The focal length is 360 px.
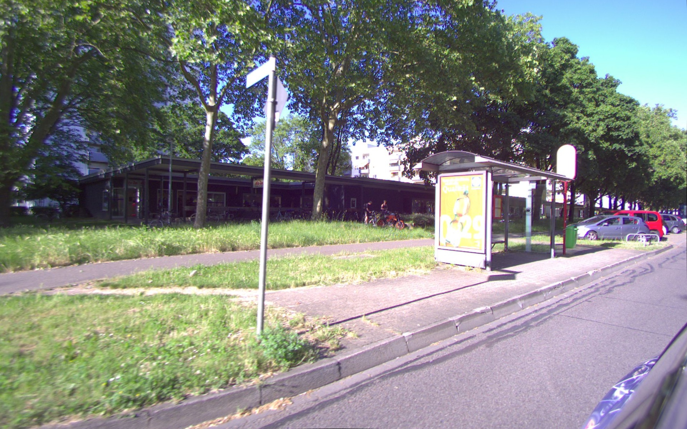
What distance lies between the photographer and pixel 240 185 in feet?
117

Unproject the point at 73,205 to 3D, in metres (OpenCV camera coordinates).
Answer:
(-27.48, -0.51, 36.76)

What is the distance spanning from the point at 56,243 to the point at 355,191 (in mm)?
25563

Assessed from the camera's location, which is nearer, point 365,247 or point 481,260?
point 481,260

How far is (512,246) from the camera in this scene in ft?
40.8

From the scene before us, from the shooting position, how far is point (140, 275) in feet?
20.8

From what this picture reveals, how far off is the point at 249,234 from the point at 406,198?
29926 millimetres

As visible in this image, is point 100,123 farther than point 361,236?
Yes

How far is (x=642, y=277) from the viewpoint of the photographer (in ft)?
27.9

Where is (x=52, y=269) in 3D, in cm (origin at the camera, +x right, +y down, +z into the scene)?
(-577, 114, 716)

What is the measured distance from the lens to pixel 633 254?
11.8 m

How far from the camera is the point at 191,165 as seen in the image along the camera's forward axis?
2005 centimetres

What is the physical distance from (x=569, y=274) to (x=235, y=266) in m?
7.20

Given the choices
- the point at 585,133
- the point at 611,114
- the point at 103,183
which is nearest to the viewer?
the point at 585,133

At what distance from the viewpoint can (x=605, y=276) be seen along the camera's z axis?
871 centimetres

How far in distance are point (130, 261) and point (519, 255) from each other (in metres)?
10.3

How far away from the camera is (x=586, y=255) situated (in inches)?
443

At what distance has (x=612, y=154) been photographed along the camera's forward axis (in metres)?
32.7

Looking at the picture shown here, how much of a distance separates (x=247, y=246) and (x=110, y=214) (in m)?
22.6

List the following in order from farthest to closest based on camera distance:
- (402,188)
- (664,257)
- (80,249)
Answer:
(402,188)
(664,257)
(80,249)

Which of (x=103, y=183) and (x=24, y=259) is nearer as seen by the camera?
(x=24, y=259)

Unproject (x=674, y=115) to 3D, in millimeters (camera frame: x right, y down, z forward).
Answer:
(58561, -15916, 61947)

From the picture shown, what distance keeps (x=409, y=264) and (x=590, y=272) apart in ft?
14.1
